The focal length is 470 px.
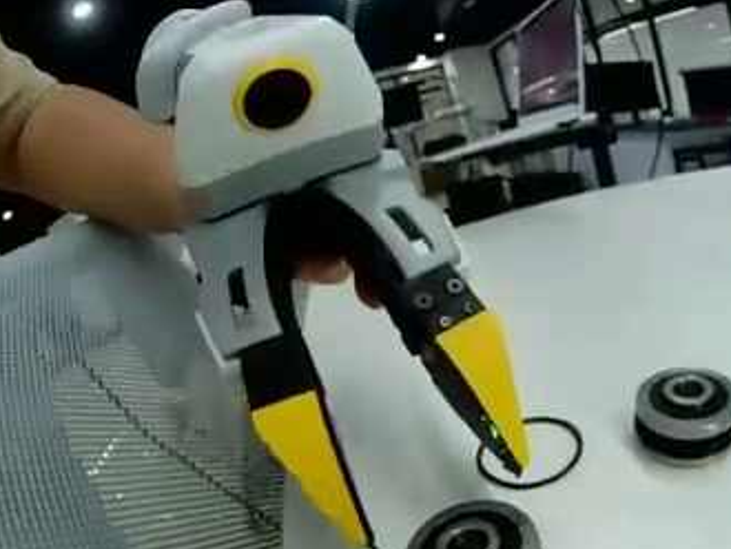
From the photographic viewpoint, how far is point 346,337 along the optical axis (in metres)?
0.357

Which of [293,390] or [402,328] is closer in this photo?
[293,390]

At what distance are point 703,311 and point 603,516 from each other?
0.166 metres

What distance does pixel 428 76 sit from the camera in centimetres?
445.3

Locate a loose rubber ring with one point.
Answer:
(528,448)

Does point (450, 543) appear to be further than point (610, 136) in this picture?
No

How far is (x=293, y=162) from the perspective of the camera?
165 millimetres

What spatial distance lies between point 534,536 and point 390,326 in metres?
0.245

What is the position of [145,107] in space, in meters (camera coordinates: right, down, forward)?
(-0.088, -0.068, 0.161)

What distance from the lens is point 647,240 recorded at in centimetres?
36.3

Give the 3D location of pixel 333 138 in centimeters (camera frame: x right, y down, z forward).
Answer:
(-1.3, -4.9, 16.3)

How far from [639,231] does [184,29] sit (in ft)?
1.346

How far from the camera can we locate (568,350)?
229 millimetres

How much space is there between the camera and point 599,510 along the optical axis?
0.409ft

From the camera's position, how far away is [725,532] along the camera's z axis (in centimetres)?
9.3

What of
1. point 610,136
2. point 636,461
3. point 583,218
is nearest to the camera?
point 636,461

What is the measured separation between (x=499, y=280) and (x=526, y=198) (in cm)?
244.1

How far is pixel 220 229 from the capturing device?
0.551 feet
